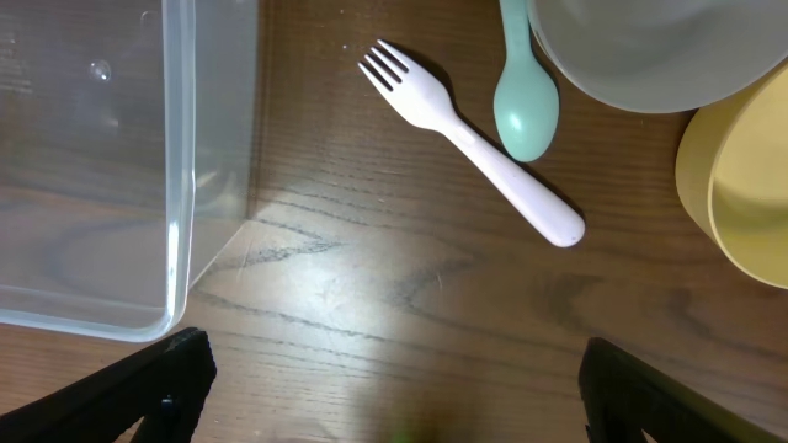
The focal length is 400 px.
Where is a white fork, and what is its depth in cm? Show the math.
Pixel: (416, 96)
Endpoints: (377, 58), (576, 241)
Size in the image = sqrt((576 - 377)**2 + (241 - 58)**2) = 270 px
Actual size ~ 15.2 cm
Depth = focal length * actual size / size in the image = 400 * 15.2 / 270 = 22.5 cm
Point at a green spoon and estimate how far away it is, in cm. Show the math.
Pixel: (526, 94)
Endpoints: (499, 80), (550, 80)
Size in the image = 550 - 499 = 51 px
Actual size ~ 2.6 cm
Depth = focal length * actual size / size in the image = 400 * 2.6 / 51 = 20.4 cm
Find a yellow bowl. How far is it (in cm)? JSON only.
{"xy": [731, 160], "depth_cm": 21.4}
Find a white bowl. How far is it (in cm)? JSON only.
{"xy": [658, 55], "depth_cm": 20.1}
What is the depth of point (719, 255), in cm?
23.7
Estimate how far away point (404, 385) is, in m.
0.281
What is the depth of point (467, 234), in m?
0.241
